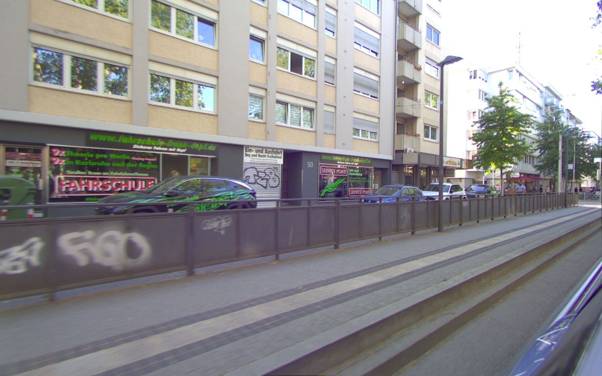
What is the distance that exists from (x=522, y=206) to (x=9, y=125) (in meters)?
19.3

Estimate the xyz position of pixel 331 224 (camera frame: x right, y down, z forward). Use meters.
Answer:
(0.66, 0.72, 5.86)

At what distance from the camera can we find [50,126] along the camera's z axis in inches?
401

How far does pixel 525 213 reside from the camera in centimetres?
1354

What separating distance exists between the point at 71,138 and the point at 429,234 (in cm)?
1157

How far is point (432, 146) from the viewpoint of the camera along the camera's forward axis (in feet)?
87.0

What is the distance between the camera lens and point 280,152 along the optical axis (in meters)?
16.3

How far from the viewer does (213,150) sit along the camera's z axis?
1394 cm

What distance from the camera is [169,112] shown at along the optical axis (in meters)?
12.6

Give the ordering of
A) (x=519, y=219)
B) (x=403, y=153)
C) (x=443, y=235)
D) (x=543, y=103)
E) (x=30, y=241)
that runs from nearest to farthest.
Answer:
(x=30, y=241), (x=443, y=235), (x=519, y=219), (x=403, y=153), (x=543, y=103)

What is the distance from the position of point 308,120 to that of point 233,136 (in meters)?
5.33

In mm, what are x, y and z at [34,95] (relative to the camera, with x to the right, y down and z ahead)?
(-8341, -2726, 9886)

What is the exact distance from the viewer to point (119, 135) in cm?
1146

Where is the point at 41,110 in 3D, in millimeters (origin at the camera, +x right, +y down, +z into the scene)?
(-8211, -2275, 9996)

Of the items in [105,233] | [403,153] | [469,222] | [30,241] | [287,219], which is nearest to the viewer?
[30,241]

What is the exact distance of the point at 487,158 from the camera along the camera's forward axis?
27.1m

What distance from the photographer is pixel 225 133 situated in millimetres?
14105

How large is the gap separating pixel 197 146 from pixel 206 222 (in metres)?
9.94

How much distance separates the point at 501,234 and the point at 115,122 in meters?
12.5

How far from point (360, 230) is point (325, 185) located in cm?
1227

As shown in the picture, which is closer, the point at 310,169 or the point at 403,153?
the point at 310,169

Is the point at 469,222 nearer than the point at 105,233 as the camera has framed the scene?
No

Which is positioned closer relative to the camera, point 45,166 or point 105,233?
point 105,233
